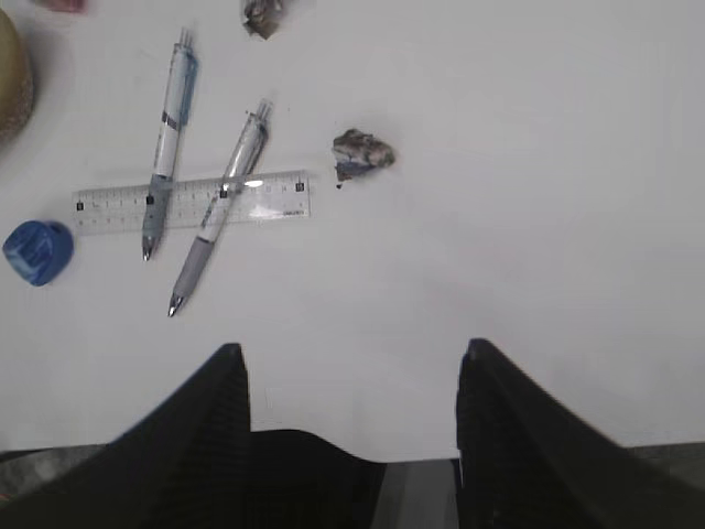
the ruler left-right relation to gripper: Left.
